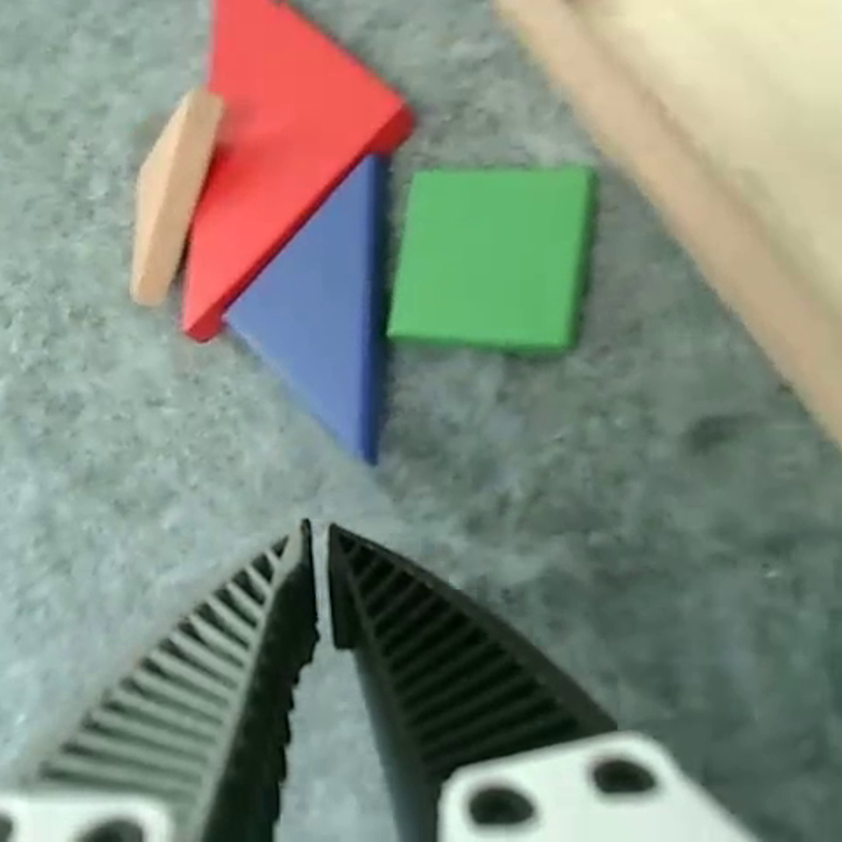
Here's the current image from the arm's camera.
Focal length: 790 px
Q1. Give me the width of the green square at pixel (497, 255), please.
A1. ~3.6 centimeters.

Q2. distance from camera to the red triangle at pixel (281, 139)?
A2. ~16.7 centimeters.

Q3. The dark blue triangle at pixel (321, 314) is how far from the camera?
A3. ~15.7 centimeters.

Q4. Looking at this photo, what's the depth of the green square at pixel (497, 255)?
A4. ~14.6 centimeters.

